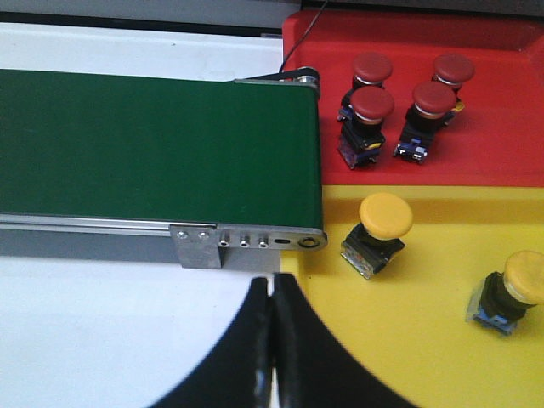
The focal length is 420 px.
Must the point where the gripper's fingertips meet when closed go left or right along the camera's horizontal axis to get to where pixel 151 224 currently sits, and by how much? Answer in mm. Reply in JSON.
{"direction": "left", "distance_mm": 87}

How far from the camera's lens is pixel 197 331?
0.324 meters

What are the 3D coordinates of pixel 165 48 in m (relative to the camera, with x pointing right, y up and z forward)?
(-0.127, 0.177, 0.514)

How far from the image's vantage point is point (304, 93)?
1.232ft

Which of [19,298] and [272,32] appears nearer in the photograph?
[19,298]

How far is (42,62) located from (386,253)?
0.441 metres

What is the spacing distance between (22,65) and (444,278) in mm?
503

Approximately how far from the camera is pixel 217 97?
1.205 ft

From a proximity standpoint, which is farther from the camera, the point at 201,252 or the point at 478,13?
the point at 478,13

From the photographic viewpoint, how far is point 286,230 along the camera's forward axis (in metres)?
0.295

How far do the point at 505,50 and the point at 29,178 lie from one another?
1.799 ft

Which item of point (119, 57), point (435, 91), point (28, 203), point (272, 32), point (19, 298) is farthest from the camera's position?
point (272, 32)

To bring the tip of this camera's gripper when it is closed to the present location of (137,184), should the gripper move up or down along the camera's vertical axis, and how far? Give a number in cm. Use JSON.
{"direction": "up", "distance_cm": 3.9}

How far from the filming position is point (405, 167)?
0.420 m

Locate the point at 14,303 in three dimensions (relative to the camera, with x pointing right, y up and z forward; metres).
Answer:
(-0.200, -0.086, 0.332)

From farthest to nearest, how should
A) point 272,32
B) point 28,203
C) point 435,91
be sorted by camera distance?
point 272,32 > point 435,91 > point 28,203

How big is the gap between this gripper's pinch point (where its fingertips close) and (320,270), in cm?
24.2

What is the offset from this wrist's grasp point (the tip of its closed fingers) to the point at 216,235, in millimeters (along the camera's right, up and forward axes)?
(-41, 2, 186)

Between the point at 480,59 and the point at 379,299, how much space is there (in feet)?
1.168

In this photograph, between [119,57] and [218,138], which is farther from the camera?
[119,57]

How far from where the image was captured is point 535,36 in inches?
20.30

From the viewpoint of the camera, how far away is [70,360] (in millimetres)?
310

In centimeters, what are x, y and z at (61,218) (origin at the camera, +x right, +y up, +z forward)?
(-14.6, -1.7, 29.6)

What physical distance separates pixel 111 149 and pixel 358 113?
20.6cm

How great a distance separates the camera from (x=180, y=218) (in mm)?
299

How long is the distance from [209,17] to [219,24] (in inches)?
0.58

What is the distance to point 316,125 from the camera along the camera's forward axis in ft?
1.169
